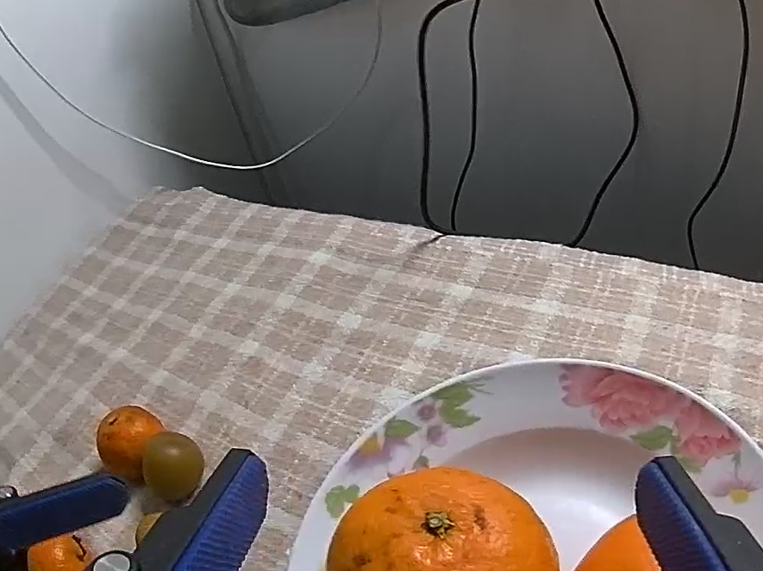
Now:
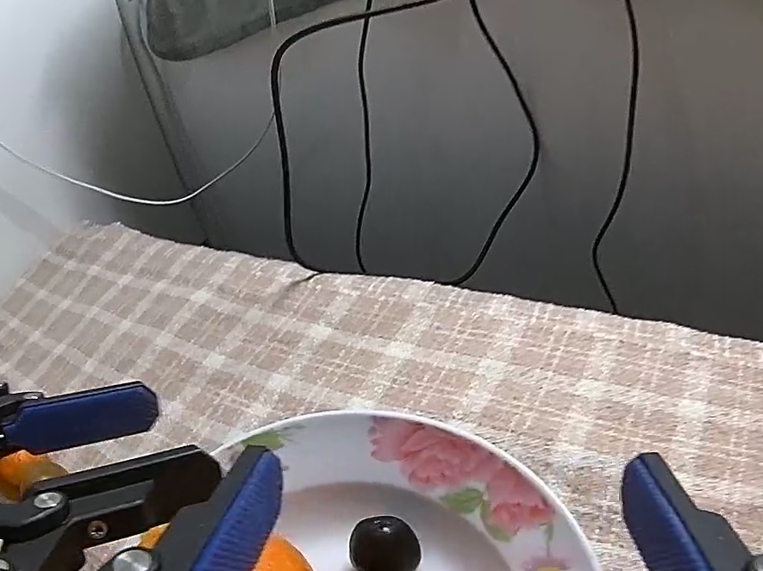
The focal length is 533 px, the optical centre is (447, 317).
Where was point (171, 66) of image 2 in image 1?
[247, 31]
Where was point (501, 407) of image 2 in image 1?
[653, 358]
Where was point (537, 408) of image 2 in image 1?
[684, 358]
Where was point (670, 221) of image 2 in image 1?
[756, 195]
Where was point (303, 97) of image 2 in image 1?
[399, 64]
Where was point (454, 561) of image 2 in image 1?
hidden
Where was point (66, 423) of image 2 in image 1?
moved
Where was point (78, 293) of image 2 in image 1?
[165, 258]
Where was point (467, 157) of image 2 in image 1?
[569, 127]
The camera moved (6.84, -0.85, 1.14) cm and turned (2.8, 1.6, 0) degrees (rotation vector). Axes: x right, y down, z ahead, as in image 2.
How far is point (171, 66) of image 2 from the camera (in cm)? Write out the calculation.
Same point in image 1: (247, 31)
Lens distortion: too large to triangulate
Depth ≈ 44.3 cm
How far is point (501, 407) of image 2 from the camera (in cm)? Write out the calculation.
Same point in image 1: (653, 358)
Lens distortion: too large to triangulate
Depth ≈ 23.3 cm
